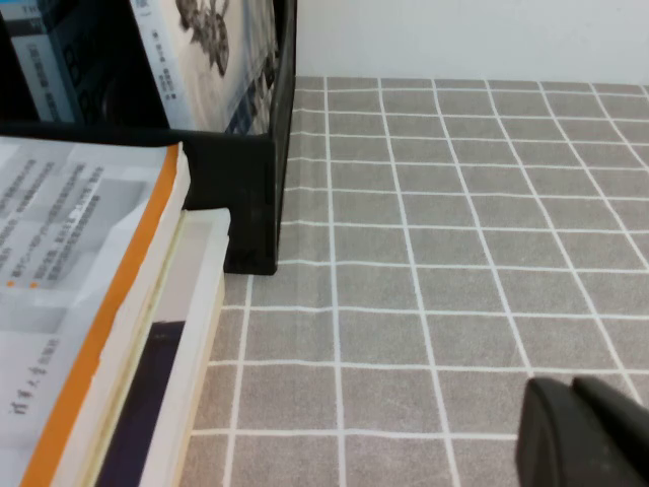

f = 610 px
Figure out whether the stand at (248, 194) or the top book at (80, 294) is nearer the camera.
The top book.
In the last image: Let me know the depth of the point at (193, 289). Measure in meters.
Around 0.279 metres.
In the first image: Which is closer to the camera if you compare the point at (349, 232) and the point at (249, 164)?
The point at (249, 164).
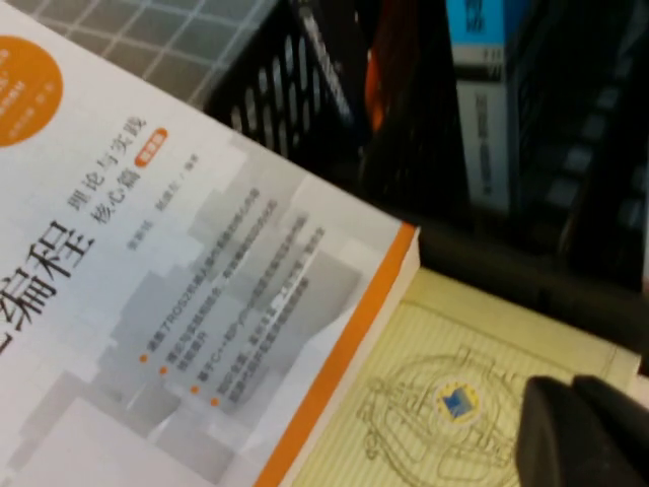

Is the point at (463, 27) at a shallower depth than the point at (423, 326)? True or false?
True.
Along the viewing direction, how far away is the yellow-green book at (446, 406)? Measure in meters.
Around 0.233 metres.
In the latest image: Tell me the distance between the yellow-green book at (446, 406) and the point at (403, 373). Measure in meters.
Around 0.021 metres.
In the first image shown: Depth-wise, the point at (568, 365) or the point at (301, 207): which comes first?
The point at (568, 365).
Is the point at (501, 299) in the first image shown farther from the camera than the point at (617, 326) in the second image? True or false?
True.
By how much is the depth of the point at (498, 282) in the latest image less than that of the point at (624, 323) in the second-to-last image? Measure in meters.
0.100 metres.
